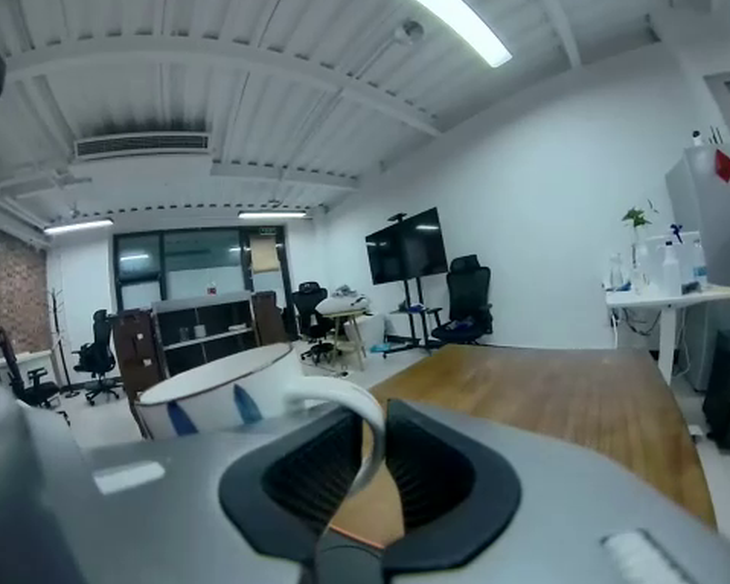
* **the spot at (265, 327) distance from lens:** 1.88 metres.
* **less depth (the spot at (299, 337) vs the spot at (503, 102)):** The spot at (503, 102).
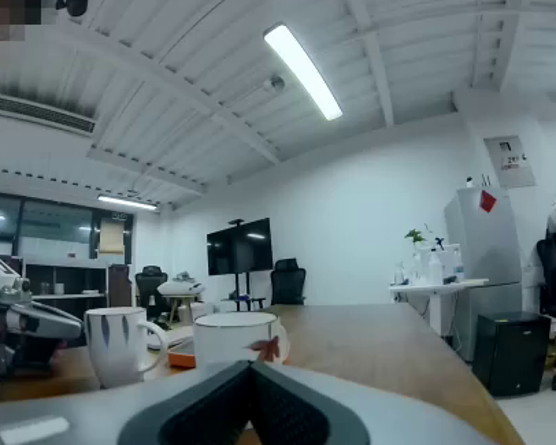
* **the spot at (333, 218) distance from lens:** 2.75 metres.
